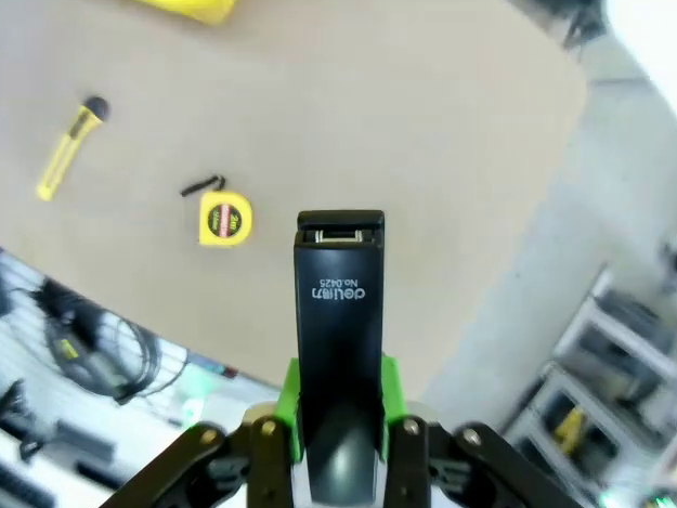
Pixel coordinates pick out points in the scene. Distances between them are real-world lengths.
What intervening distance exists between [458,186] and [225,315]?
330 mm

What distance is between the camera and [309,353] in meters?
0.12

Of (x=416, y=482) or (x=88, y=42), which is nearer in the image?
(x=416, y=482)

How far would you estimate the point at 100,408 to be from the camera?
0.65m

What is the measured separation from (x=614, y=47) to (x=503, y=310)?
1401mm

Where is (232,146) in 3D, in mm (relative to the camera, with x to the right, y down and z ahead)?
(-117, -119, 414)

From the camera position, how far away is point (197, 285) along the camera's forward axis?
1.501ft

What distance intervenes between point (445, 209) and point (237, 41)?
12.39 inches

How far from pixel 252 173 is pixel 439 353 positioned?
35.0 cm

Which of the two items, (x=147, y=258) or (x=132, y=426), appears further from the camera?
(x=132, y=426)

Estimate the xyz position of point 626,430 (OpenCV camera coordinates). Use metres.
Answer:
(1.186, 0.717, 1.184)

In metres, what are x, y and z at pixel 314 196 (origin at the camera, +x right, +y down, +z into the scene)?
(-0.027, -0.065, 0.445)

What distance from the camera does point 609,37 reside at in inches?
52.30

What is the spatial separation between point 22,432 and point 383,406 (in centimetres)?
96.3

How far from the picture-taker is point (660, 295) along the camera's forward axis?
1833 mm

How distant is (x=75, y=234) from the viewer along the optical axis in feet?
1.36

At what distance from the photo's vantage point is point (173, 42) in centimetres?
36.8

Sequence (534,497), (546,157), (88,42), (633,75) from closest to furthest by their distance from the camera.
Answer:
(534,497)
(88,42)
(546,157)
(633,75)

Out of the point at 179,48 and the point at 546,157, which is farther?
the point at 546,157

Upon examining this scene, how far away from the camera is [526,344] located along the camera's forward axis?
174.1 cm

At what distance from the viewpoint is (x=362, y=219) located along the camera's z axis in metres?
0.13

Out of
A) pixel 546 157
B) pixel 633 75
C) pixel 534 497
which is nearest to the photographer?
pixel 534 497

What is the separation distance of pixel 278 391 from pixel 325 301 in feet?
2.04
